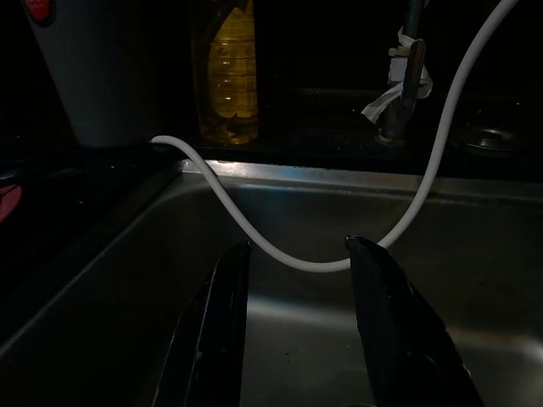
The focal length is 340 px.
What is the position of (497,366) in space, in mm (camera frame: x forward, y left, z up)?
(378, -254, -190)

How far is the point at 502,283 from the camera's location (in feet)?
1.23

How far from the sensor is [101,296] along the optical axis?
285mm

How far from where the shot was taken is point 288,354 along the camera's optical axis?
403 mm

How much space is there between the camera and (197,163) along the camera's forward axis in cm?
39.7

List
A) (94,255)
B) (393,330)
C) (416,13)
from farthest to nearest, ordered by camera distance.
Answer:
(416,13)
(94,255)
(393,330)

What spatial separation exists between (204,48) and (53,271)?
0.28 meters

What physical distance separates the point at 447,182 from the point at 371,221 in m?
0.09

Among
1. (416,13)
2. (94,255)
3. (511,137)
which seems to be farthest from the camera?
(511,137)

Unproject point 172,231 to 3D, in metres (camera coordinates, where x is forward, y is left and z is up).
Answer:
(0.369, 0.105, -0.038)

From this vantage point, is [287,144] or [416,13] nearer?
[416,13]

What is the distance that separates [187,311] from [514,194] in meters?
0.38

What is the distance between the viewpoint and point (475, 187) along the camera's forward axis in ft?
1.15

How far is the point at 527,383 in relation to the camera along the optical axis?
364mm

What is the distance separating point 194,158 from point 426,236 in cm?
27.3

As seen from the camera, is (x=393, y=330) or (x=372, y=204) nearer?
(x=393, y=330)

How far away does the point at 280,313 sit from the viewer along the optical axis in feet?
1.43

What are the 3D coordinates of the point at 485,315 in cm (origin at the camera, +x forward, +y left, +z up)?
(39.6, -25.2, -13.8)

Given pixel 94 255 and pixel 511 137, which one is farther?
pixel 511 137

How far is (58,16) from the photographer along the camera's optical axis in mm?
331

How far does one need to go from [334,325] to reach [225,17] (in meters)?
0.38

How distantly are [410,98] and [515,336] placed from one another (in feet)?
1.00

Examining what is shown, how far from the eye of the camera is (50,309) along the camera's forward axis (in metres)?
0.24
